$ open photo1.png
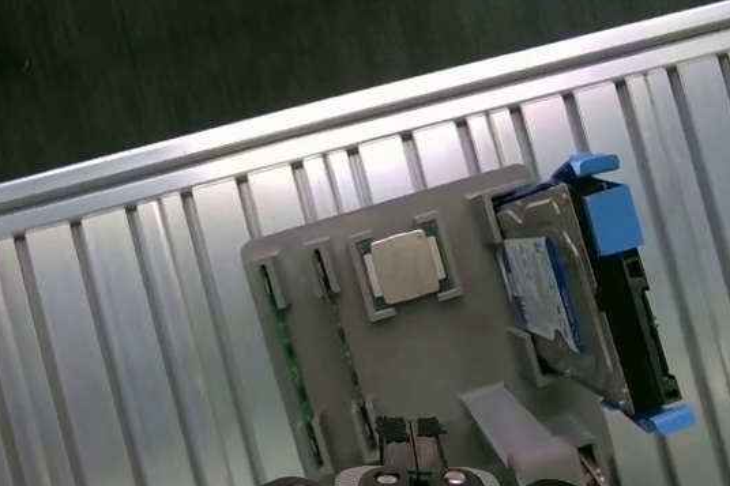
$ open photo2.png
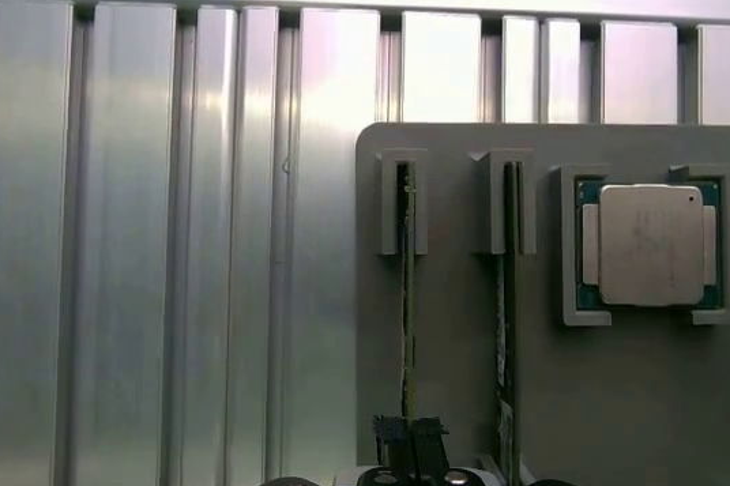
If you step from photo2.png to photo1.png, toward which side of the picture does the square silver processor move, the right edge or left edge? Left edge.
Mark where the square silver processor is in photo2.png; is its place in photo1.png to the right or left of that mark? Left.
